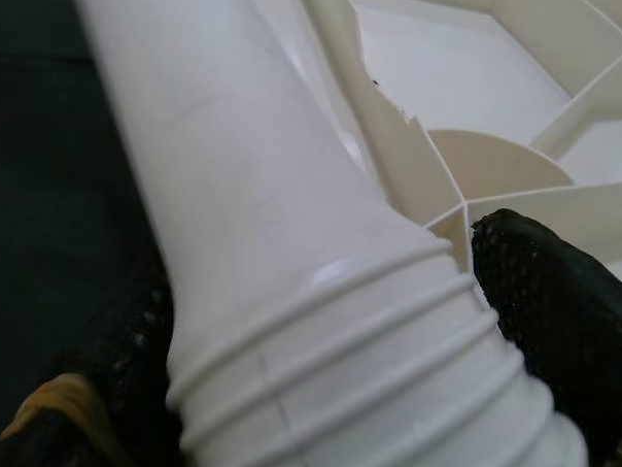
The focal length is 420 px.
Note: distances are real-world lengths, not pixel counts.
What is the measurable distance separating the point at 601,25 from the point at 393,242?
203 millimetres

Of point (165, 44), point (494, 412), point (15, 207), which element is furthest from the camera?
point (15, 207)

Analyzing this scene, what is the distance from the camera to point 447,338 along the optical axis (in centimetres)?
5.5

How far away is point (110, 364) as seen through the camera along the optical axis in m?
0.06

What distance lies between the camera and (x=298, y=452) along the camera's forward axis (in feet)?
0.17

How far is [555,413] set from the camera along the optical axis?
0.06 metres

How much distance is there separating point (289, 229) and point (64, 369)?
3.7 centimetres

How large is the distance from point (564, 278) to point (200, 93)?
0.229 ft

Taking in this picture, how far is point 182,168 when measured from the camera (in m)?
0.07

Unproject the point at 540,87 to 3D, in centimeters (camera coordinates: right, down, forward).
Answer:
(11.5, -7.4, 20.4)

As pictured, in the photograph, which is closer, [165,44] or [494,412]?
[494,412]

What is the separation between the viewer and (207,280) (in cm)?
6.2

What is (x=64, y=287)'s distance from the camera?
0.419ft

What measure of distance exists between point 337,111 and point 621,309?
0.405 feet

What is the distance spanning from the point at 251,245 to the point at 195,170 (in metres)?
0.02

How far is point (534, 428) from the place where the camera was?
5.5 centimetres

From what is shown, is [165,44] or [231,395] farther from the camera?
[165,44]

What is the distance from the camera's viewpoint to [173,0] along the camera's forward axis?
0.282 ft

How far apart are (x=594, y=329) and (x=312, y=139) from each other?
2.08 inches

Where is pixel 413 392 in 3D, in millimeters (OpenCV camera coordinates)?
(13, 20, 53)

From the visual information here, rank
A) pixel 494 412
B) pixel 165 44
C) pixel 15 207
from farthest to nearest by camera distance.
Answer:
1. pixel 15 207
2. pixel 165 44
3. pixel 494 412

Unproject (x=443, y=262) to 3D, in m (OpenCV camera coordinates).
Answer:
(0.020, 0.004, 0.062)
